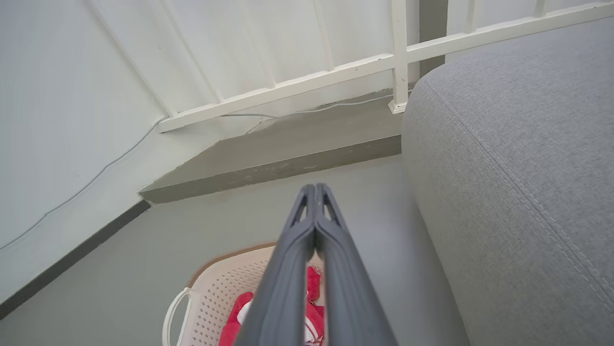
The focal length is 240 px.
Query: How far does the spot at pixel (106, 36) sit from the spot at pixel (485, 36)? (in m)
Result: I'd say 1.092m.
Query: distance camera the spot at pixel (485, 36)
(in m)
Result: It's 0.634m away.
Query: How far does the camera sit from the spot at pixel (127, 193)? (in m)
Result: The spot at pixel (127, 193) sits about 0.847m away.
